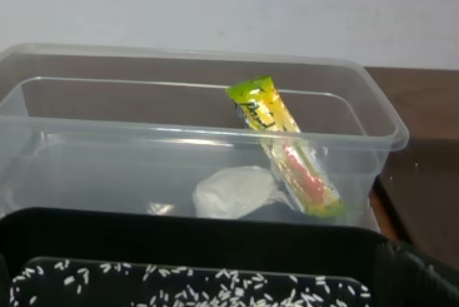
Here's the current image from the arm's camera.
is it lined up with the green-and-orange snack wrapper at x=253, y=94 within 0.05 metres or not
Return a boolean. False
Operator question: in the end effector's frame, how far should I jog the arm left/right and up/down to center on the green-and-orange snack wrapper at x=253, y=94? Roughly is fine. 0.05 metres right, 0.06 metres down.
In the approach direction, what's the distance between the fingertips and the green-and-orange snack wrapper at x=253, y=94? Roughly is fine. 0.25 metres.
